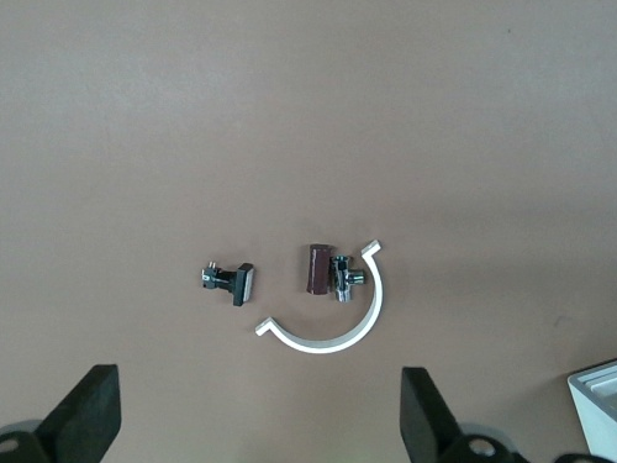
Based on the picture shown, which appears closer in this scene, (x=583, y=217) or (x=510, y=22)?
(x=510, y=22)

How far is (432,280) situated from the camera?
0.64 metres

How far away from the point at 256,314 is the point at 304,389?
12.8cm

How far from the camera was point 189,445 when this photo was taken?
689mm

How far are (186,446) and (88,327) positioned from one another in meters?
0.22

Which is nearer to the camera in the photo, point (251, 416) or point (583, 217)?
point (583, 217)

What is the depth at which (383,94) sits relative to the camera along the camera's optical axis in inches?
23.42

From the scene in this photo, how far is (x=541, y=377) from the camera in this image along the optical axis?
67.4cm

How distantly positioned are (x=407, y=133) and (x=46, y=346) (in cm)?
56.9

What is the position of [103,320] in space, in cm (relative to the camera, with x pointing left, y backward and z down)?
(28.3, -65.0, 12.2)

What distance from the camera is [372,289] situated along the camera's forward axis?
64.5 centimetres

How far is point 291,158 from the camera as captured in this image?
1.999 feet

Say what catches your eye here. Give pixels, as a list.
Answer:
- white C-shaped ring [325,347]

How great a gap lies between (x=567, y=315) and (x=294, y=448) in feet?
1.37

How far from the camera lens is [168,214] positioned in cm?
62.2

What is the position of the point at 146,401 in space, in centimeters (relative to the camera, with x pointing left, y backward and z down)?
(23.0, -67.4, 24.0)

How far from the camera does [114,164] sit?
1.993 ft
